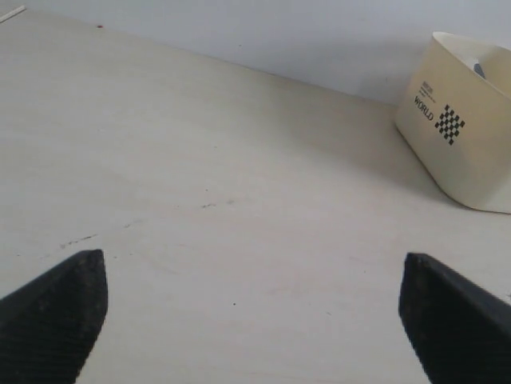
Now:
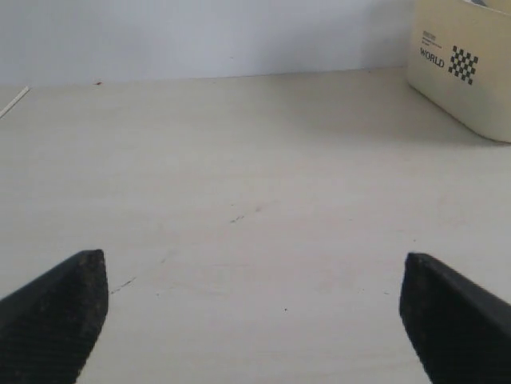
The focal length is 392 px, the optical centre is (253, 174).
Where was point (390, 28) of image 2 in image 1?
[394, 68]
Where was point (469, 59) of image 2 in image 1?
[457, 122]
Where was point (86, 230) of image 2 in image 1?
[55, 173]
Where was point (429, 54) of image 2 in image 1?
[422, 104]
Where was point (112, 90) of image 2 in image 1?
[111, 38]
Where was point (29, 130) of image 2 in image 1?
[16, 51]
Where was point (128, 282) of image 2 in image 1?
[88, 238]
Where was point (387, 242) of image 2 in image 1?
[341, 267]
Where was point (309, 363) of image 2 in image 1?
[244, 360]
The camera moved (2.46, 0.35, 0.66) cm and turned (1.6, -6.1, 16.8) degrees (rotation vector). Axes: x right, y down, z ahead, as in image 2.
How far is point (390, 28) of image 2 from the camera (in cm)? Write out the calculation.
Same point in image 1: (394, 68)
Lens distortion: small
Without the rotation = (394, 68) rotated by (-1.6, 6.1, -16.8) degrees = (404, 32)
Disparity in x = 404 − 390 = 14 px
Pixels from centre = 404 − 253 = 151 px
Depth = (focal length × move right − pixels from centre × move ahead) / disparity = (392 × 2.46 − 151 × 0.66) / 14 = (964.32 − 99.66) / 14 = 864.66 / 14 = 61.8 cm
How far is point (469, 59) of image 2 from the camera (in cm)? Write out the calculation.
Same point in image 1: (457, 122)
Lens distortion: small
Without the rotation = (457, 122) rotated by (-1.6, 6.1, -16.8) degrees = (487, 64)
Disparity in x = 487 − 469 = 18 px
Pixels from centre = 487 − 253 = 234 px
Depth = (focal length × move right − pixels from centre × move ahead) / disparity = (392 × 2.46 − 234 × 0.66) / 18 = (964.32 − 154.44) / 18 = 809.88 / 18 = 45.0 cm
